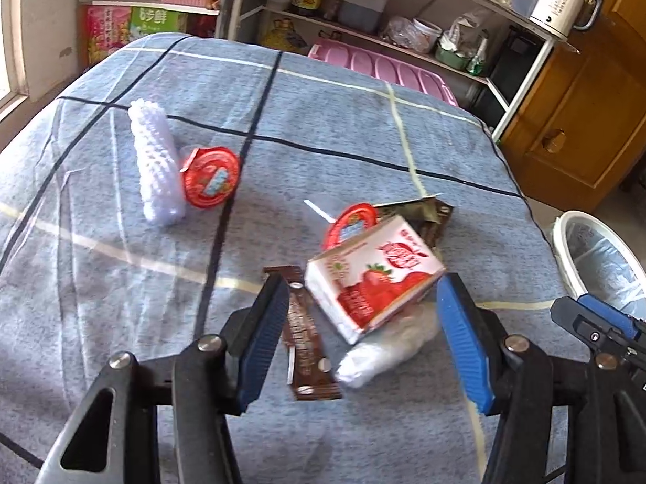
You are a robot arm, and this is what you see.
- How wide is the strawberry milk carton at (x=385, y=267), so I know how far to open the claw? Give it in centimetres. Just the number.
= 5.2
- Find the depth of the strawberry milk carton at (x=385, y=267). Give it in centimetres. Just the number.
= 19.0
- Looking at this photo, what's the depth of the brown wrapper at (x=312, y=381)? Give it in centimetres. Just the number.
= 14.7
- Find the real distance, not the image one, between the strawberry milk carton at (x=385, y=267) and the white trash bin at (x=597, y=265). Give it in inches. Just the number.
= 18.6
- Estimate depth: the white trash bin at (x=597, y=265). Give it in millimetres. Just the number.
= 440
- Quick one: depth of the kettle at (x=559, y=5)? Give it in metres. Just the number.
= 0.741
